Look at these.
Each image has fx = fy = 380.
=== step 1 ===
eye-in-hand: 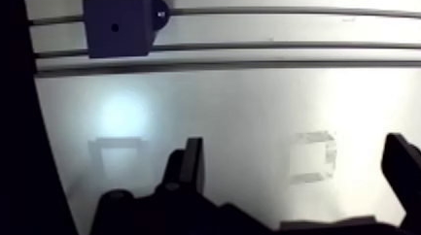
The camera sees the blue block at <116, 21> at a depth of 41.8 cm.
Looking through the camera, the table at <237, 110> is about 54.4 cm away.
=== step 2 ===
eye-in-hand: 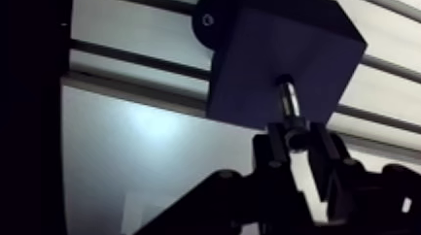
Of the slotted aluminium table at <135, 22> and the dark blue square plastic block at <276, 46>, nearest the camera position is the dark blue square plastic block.
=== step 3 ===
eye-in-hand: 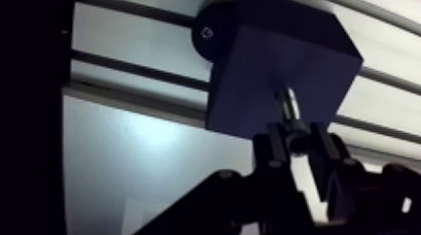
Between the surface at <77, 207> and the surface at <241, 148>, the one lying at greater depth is the surface at <77, 207>.
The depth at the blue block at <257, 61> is 20.2 cm.
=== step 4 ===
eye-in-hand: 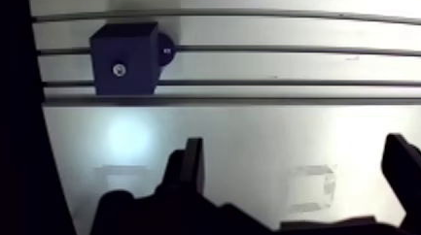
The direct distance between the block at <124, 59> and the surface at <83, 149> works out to 20.3 cm.
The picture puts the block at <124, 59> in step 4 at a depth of 43.5 cm.
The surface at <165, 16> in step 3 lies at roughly 26.7 cm from the camera.
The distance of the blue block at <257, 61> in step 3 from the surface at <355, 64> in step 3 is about 5.7 cm.
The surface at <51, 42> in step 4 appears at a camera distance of 49.6 cm.
